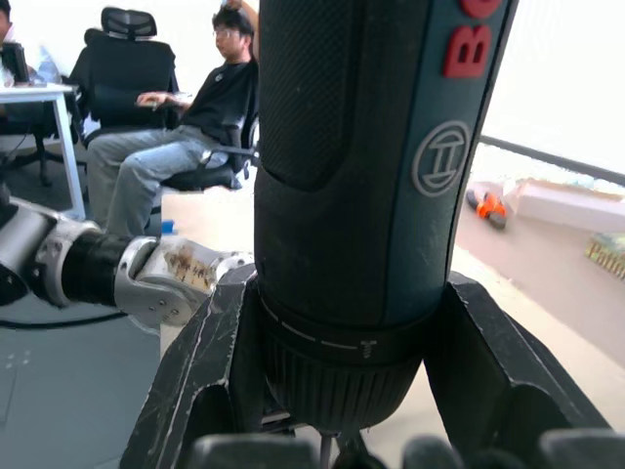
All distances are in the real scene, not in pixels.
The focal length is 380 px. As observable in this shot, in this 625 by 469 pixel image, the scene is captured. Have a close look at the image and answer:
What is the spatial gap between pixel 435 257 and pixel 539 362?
23 mm

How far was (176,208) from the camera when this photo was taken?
1.923 feet

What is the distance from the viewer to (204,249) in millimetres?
298

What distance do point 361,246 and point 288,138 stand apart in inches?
0.79

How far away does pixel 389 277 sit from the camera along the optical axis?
63 mm

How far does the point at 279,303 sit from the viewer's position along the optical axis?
71mm

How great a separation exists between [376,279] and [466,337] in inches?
0.82

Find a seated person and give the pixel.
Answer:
(187, 128)

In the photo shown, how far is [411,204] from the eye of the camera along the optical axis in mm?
58

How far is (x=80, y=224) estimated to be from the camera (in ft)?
0.982

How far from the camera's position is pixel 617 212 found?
0.606 metres

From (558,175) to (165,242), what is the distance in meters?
0.993

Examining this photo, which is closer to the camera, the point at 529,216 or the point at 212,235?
the point at 212,235

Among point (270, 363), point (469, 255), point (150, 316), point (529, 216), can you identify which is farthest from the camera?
point (529, 216)

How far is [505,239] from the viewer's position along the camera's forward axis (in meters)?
0.571

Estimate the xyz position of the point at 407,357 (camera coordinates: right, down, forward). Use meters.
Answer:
(0.019, 0.024, 0.075)

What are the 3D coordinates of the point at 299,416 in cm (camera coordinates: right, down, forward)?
(-0.3, 4.1, 8.7)
